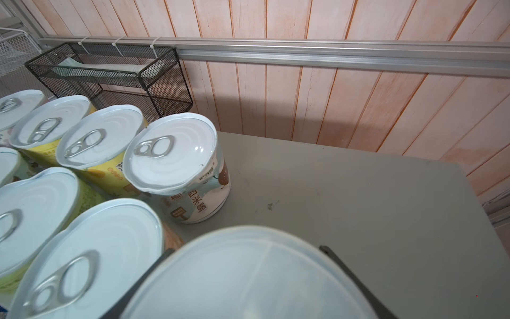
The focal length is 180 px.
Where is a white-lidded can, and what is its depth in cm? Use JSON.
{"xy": [174, 162], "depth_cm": 13.5}
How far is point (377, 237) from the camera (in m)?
0.142
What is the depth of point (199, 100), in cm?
51.0
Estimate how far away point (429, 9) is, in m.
0.252
